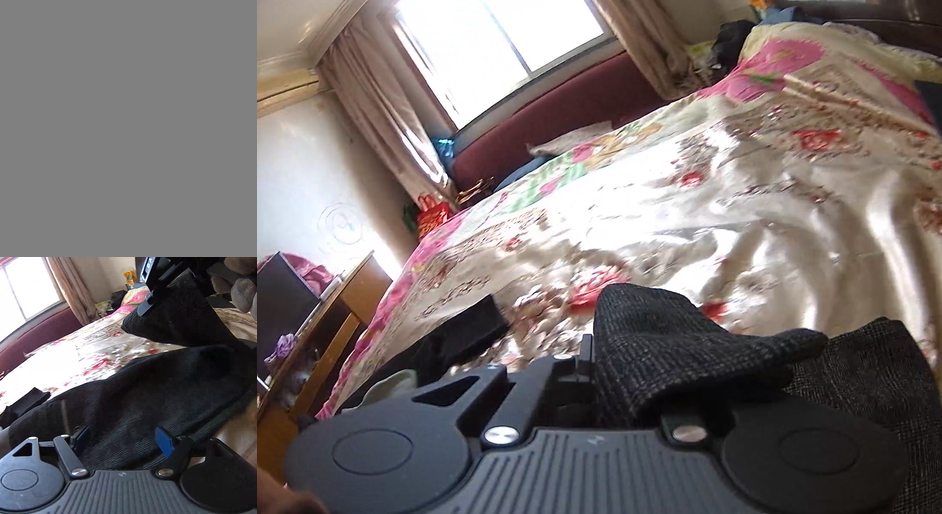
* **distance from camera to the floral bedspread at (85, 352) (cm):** 56.4
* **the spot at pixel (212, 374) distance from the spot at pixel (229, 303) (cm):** 69.1
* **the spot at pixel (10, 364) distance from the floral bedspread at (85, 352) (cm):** 185.7
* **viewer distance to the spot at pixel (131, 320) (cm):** 22.3
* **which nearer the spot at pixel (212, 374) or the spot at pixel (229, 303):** spot at pixel (212, 374)
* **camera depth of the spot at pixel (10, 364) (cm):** 161.1
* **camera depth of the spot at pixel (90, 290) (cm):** 194.0
